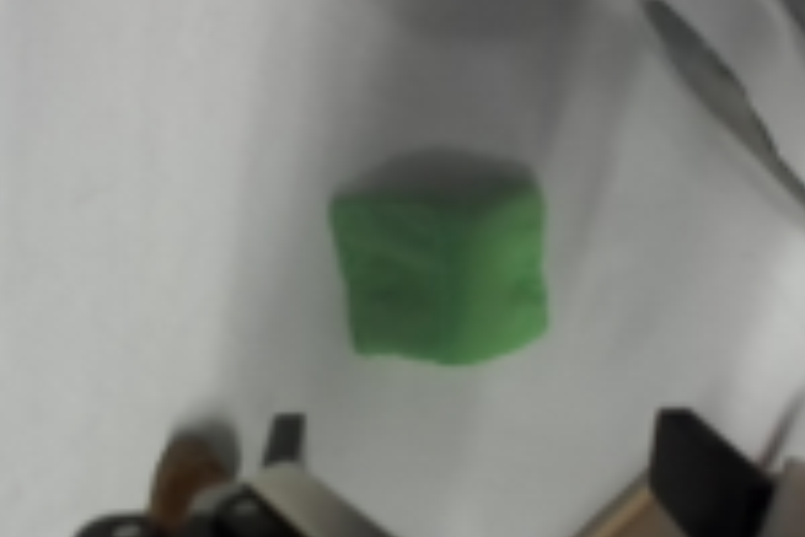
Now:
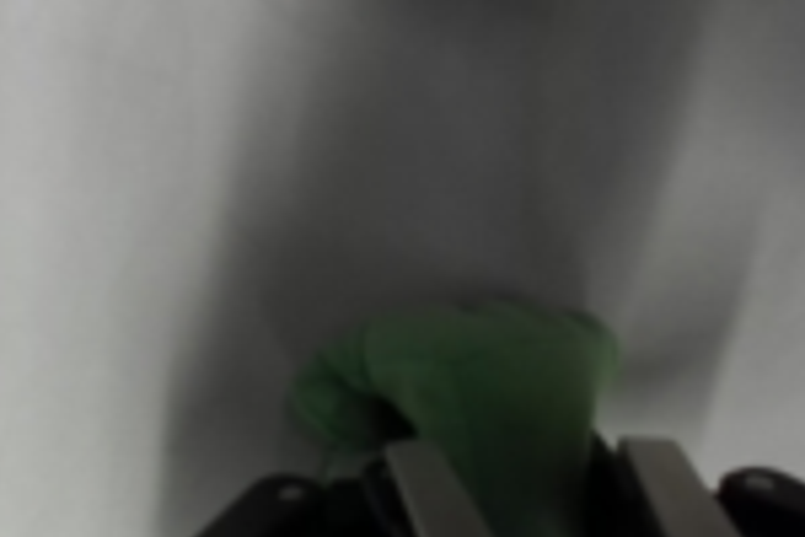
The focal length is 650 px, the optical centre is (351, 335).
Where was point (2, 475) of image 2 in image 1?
[184, 273]
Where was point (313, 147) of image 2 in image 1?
[352, 98]
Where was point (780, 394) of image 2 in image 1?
[605, 238]
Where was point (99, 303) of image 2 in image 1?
[239, 180]
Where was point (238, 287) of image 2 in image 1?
[311, 172]
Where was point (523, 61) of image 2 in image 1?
[461, 54]
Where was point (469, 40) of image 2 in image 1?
[433, 43]
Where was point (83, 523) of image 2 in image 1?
[225, 302]
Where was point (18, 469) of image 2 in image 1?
[193, 271]
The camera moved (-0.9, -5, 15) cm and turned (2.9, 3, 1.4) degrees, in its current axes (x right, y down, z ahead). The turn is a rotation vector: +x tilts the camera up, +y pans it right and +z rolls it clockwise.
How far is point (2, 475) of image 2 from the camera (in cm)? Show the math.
In image 1: (184, 273)
Lens distortion: small
With the camera's turn undone = (184, 273) rotated by (-2.9, -3, -1.4) degrees = (147, 310)
Parallax in y = 310 - 475 = -165 px
Pixels from centre = 310 - 335 = -25 px
Depth = (focal length · move down - pixels from centre · move ahead) / parallax = (650 · (-5) - (-25) · 15) / (-165) = (-3250 - (-375)) / (-165) = -2875 / (-165) = 17.4 cm
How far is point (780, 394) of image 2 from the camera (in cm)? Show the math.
In image 1: (605, 238)
Lens distortion: small
With the camera's turn undone = (605, 238) rotated by (-2.9, -3, -1.4) degrees = (563, 267)
Parallax in x = 563 - 780 = -217 px
Pixels from centre = 563 - 351 = 212 px
Depth = (focal length · move right - pixels from centre · move ahead) / parallax = (650 · (-0.9) - 212 · 15) / (-217) = (-585 - 3180) / (-217) = -3765 / (-217) = 17.4 cm
